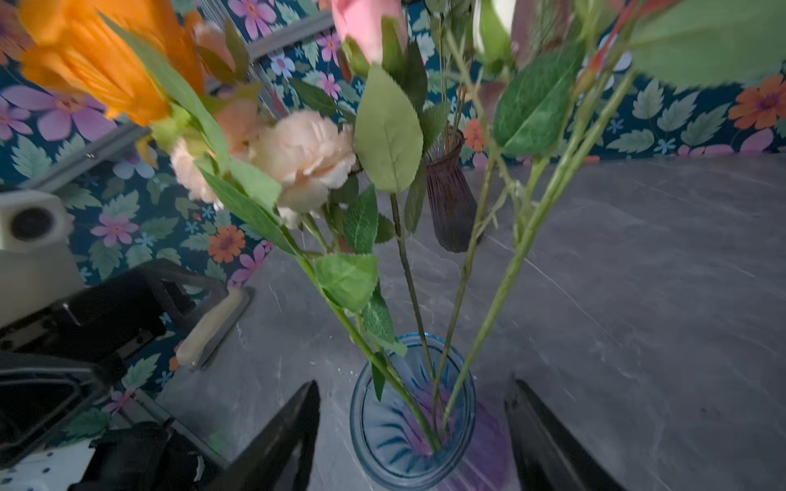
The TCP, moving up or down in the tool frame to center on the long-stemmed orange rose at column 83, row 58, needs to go 9.9 cm up.
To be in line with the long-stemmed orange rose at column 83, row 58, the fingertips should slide 13.4 cm to the left.
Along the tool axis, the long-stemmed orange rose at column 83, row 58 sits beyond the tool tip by 6.9 cm.
